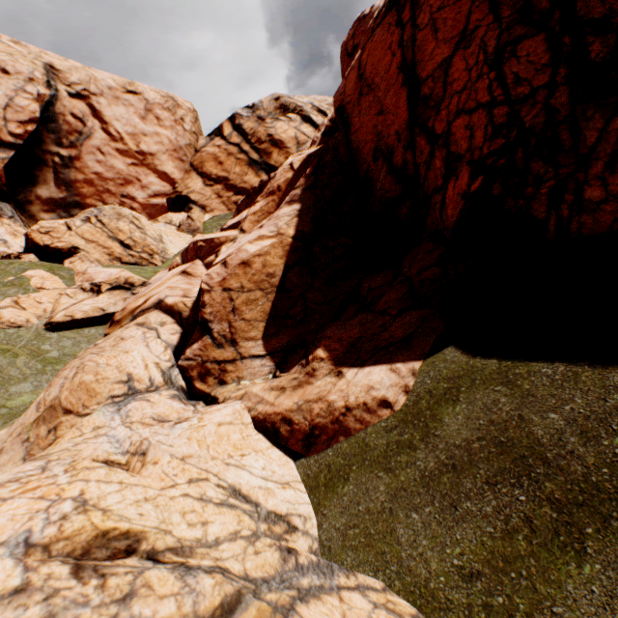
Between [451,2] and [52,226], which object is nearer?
[451,2]

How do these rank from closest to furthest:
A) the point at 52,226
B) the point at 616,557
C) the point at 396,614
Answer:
the point at 616,557
the point at 396,614
the point at 52,226

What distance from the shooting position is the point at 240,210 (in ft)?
74.5

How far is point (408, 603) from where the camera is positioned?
5.39 m

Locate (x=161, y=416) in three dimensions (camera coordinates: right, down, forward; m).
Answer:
(-4.74, 3.47, 9.95)

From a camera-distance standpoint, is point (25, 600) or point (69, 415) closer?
point (25, 600)

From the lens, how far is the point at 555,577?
4672 mm

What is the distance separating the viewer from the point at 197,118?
40.3 meters

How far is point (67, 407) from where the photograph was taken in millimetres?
10023

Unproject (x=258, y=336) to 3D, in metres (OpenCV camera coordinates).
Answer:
(-2.03, 1.10, 12.37)

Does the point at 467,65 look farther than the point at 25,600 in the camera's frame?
Yes

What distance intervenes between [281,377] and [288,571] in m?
5.86

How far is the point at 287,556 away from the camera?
18.7 feet

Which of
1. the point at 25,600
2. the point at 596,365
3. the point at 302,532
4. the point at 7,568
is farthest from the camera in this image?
the point at 302,532

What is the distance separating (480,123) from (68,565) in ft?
44.8

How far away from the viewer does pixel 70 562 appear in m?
4.04

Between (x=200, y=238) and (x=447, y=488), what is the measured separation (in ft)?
62.7

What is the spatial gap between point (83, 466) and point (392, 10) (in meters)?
19.0

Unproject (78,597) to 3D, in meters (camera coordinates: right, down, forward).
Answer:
(-2.70, 3.39, 3.63)

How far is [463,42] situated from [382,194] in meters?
5.60

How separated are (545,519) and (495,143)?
9724 millimetres

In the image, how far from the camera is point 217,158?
37.3 m

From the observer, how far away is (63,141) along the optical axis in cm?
3025
